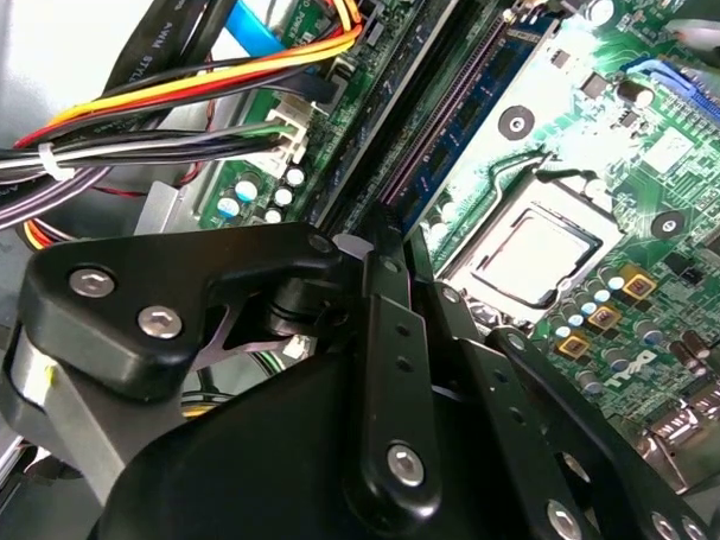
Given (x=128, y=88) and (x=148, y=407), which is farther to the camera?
(x=128, y=88)

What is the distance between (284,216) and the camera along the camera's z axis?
169mm

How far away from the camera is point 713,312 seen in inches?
7.88

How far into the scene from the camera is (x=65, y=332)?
0.068 m

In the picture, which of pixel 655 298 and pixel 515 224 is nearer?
pixel 515 224

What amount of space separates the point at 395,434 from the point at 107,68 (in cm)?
16.5

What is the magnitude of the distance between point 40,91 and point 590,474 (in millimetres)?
213

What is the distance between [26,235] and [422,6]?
0.142 metres

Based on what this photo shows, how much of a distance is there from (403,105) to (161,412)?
0.119m

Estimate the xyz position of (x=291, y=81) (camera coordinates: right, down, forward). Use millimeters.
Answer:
(-17, -46, 113)

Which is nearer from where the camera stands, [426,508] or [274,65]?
[426,508]

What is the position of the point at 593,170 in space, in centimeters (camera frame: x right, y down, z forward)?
(8.3, -3.5, 16.6)

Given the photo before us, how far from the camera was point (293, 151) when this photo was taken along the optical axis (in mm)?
144

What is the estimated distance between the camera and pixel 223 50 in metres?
0.148

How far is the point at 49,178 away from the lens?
11.7cm

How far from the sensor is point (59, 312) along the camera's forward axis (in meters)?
0.067

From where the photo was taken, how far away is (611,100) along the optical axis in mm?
152

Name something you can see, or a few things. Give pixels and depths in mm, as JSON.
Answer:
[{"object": "green motherboard", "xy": [643, 175], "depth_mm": 166}, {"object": "processor socket", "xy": [541, 256], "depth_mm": 180}]
